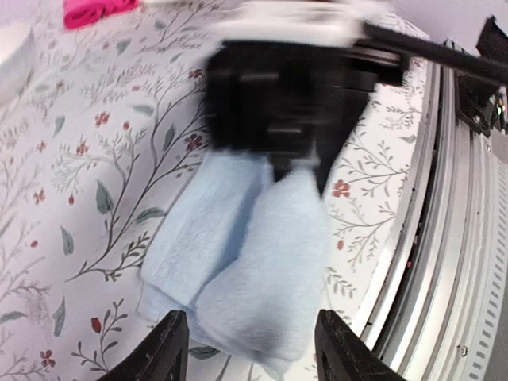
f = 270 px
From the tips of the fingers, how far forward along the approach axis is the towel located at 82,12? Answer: 28.7 centimeters
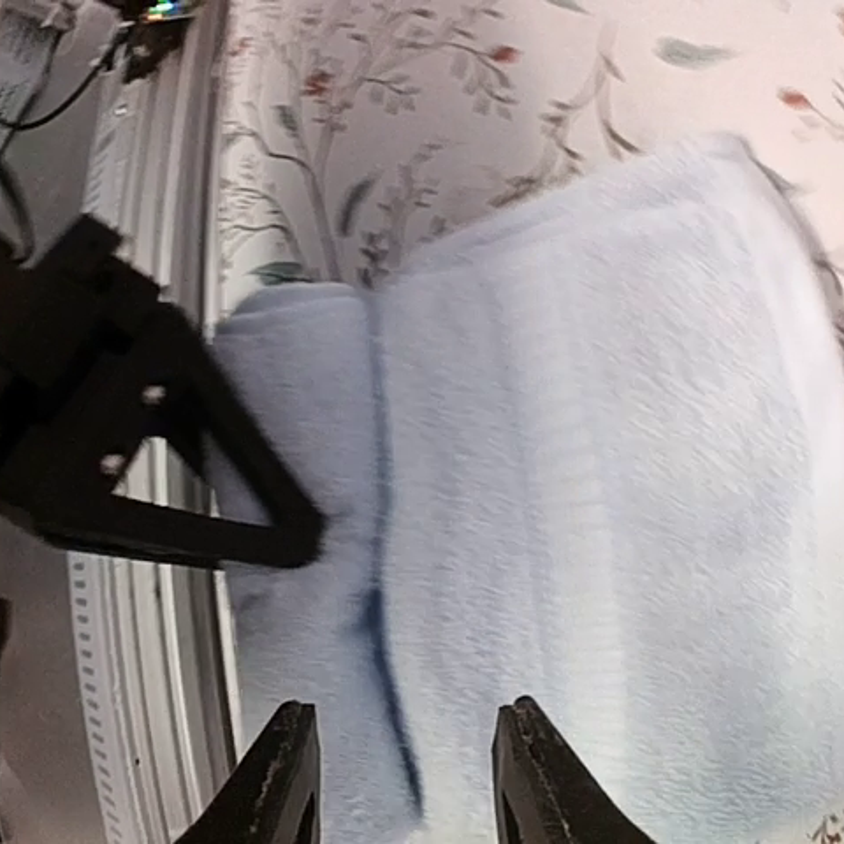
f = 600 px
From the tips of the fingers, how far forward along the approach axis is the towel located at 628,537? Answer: 4.8 centimeters
